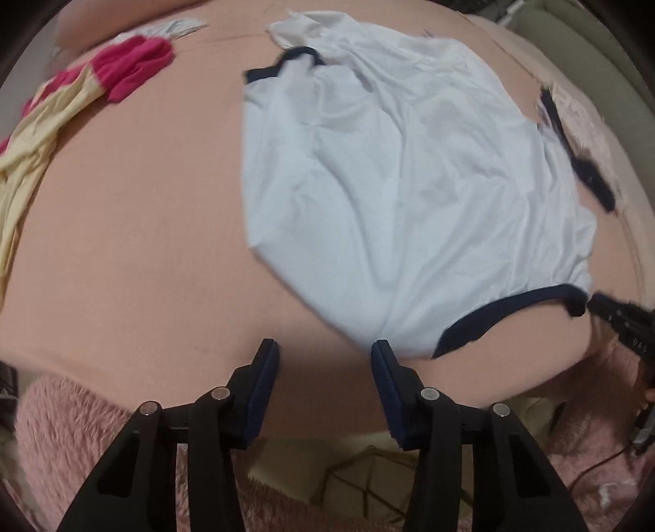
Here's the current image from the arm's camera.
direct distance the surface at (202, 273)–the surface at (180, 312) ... 0.024 meters
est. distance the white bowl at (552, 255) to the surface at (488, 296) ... white bowl not found
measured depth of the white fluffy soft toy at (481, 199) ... can't see any white fluffy soft toy
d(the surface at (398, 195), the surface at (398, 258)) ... 0.041 meters
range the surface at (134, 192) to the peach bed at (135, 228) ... 0.030 meters
